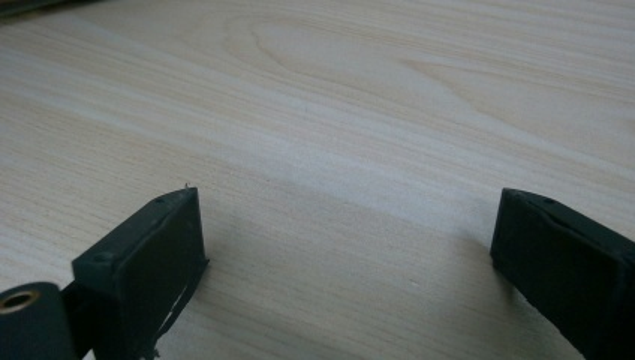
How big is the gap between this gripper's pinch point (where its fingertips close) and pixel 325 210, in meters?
0.009

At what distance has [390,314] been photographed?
0.091 meters

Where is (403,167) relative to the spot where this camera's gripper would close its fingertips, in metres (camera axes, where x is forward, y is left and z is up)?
(0.001, -0.021, 0.011)

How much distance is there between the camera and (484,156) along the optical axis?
11.5cm

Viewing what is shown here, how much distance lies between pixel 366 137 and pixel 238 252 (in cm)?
6.0

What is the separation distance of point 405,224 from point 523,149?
0.054 m

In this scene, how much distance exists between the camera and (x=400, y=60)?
13.8 cm

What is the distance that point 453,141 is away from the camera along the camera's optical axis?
0.388 feet

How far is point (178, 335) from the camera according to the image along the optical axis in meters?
0.089

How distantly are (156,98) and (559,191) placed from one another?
0.497ft

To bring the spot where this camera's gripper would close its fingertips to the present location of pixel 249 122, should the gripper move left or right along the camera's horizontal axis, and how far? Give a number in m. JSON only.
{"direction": "left", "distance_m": 0.034}

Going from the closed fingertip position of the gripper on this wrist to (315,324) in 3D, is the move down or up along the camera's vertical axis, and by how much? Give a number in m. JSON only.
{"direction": "down", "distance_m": 0.034}

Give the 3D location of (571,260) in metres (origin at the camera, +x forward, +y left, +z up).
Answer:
(0.064, -0.050, -0.016)

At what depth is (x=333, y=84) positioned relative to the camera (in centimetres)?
13.2

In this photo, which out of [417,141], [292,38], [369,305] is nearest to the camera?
[369,305]

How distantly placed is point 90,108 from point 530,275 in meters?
0.157

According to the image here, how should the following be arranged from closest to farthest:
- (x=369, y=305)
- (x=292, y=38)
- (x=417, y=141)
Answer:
(x=369, y=305)
(x=417, y=141)
(x=292, y=38)

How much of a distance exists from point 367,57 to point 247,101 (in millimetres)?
54

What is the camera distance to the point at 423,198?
108mm

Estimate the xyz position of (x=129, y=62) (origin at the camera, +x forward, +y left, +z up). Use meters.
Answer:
(0.140, 0.081, 0.051)

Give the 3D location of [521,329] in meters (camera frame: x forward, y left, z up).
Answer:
(0.089, -0.056, -0.041)

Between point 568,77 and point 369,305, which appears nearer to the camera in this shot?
point 369,305

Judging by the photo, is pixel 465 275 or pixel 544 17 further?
pixel 544 17

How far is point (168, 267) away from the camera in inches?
2.64

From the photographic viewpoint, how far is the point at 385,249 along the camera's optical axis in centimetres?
10.0

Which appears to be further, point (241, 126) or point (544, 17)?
point (544, 17)

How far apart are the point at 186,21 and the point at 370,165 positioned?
0.112 meters
